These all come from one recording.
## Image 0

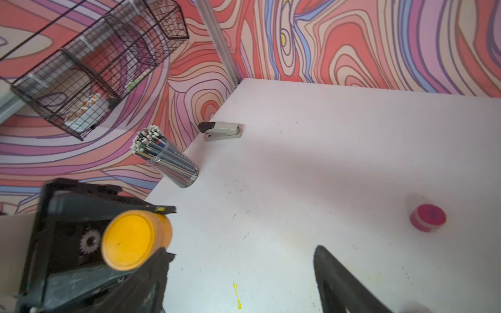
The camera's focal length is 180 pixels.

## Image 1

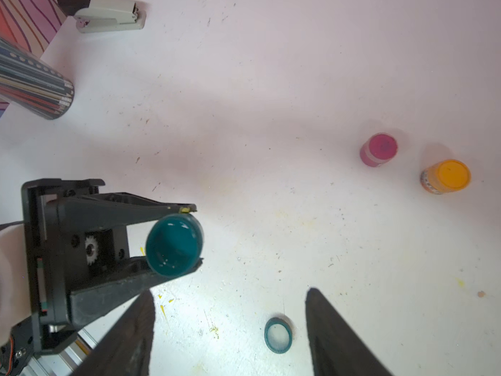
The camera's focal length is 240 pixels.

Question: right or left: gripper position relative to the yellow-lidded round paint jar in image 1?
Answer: left

